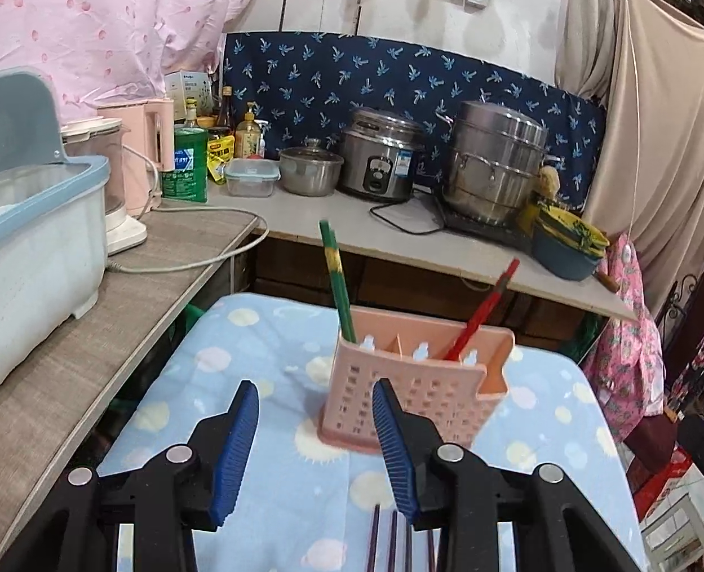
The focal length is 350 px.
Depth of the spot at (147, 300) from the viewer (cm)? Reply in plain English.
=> The range from the camera to the spot at (147, 300) is 40.4 cm.
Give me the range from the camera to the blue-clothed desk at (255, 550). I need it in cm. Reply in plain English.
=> Measured from the camera, the blue-clothed desk at (255, 550) is 23.4 cm away.
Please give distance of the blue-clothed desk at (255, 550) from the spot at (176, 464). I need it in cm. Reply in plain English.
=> The vector from the blue-clothed desk at (255, 550) to the spot at (176, 464) has a length of 26.0 cm.
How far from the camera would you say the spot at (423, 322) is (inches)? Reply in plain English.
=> The estimated depth of the spot at (423, 322) from the camera is 13.3 in.
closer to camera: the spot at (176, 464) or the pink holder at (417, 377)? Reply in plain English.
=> Between the spot at (176, 464) and the pink holder at (417, 377), the one that comes first in depth is the spot at (176, 464).
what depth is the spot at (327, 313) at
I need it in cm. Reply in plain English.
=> The z-distance from the camera to the spot at (327, 313) is 56.1 cm.
